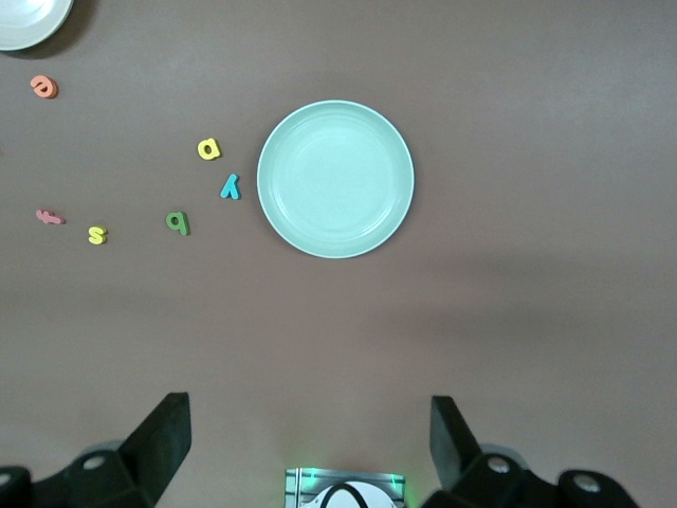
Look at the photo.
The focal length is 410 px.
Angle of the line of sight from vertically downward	15 degrees
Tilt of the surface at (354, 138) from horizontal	4 degrees
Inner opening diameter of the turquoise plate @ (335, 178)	19 cm
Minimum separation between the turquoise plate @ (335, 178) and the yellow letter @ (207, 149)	6 cm
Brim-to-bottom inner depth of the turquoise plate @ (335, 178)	2 cm
